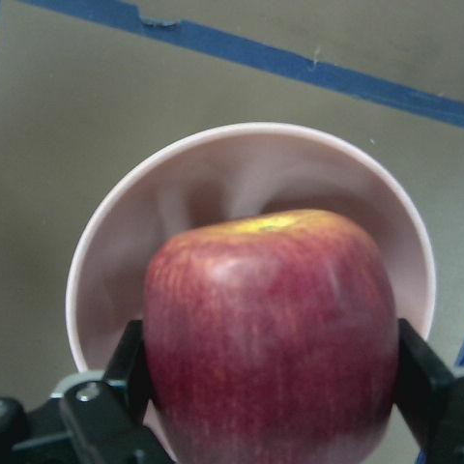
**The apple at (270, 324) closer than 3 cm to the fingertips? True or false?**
false

